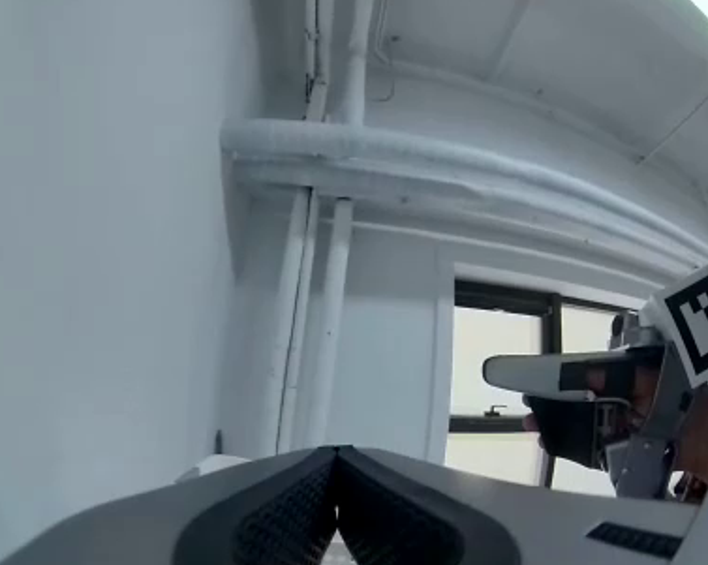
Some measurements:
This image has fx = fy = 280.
Where along the depth axis is the point at (307, 235), counting from the camera?
Answer:
127.1 centimetres
Where along the depth axis is the point at (292, 169), counting from the camera?
Answer:
120.0 centimetres
Where along the depth axis is the point at (430, 325), counting from the camera?
Answer:
143.8 centimetres
Where along the depth axis is the point at (183, 269), counting from the camera?
Answer:
86.2 centimetres
Where along the depth axis is the point at (239, 132), counting from the camera?
Answer:
100.1 centimetres
Where along the depth axis is the point at (280, 336), counting from the camera?
Answer:
112.1 centimetres
